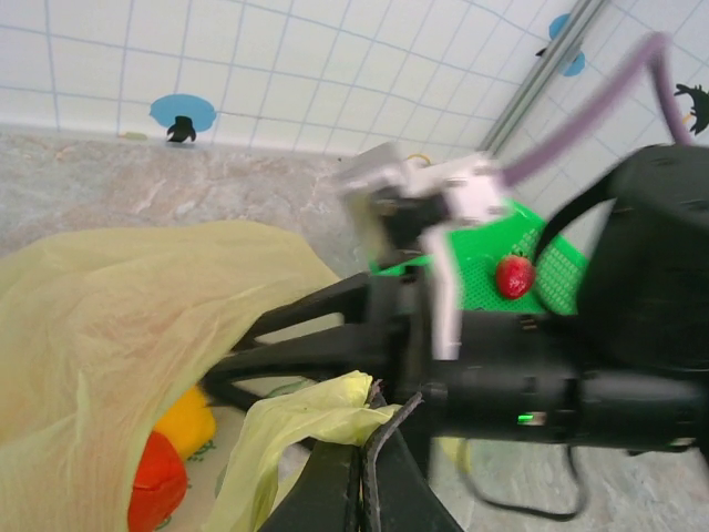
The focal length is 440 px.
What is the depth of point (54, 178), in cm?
48.6
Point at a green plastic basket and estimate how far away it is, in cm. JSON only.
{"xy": [479, 248], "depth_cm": 69.1}
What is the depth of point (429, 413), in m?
0.153
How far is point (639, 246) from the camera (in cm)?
13.1
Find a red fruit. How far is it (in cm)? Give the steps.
Location: (515, 274)
Endpoints: (515, 255), (515, 298)
Span in the image = 298 - 255 = 43 px
Physical span ≈ 6.6 cm
Depth = focal length * physical span / span in the image = 440 * 6.6 / 43 = 67.5 cm
